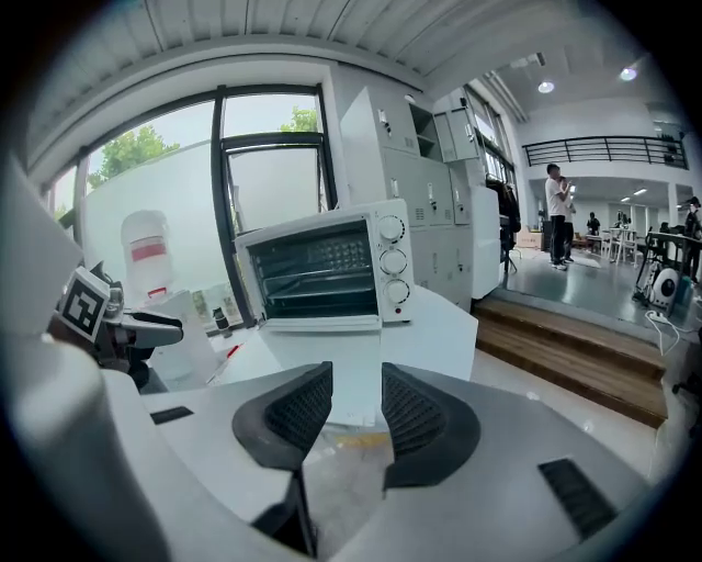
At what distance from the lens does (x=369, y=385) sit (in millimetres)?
220

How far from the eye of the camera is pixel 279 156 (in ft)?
3.750

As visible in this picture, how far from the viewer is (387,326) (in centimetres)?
37.3

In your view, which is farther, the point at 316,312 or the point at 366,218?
the point at 316,312

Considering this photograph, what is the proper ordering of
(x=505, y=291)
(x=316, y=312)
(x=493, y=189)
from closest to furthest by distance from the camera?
(x=316, y=312) < (x=505, y=291) < (x=493, y=189)

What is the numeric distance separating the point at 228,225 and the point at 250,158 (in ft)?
1.992

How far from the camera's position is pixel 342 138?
38.69 inches

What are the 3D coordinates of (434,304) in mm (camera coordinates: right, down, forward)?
(230, 65, 446)

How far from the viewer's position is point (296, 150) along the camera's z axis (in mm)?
1189

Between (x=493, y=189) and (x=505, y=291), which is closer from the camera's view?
(x=505, y=291)

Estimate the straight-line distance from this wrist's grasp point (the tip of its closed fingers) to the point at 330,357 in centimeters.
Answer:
21.3

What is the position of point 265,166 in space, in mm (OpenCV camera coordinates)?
(-743, -970, 1125)

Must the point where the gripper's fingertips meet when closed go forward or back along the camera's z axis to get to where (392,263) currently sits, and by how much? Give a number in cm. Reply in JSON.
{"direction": "forward", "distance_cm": 20.0}

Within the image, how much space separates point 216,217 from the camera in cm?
95.3

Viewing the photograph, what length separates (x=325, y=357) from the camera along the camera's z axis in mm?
298

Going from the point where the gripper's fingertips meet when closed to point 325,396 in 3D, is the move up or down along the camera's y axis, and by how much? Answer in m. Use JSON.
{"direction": "down", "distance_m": 0.022}

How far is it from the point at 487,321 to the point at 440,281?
27.61 inches

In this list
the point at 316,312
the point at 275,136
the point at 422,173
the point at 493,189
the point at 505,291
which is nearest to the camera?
the point at 316,312

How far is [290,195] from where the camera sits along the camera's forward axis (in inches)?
50.72

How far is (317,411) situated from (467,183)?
1587 millimetres

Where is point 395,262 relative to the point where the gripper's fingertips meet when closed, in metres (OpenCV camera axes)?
(0.083, -0.089, 0.199)

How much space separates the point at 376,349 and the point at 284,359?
0.607ft

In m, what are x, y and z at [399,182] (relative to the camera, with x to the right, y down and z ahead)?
(0.242, -0.535, 0.799)

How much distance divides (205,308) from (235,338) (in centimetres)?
39.6

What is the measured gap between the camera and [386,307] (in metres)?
0.343

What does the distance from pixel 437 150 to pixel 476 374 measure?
5.220ft

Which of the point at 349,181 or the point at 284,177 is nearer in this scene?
the point at 349,181
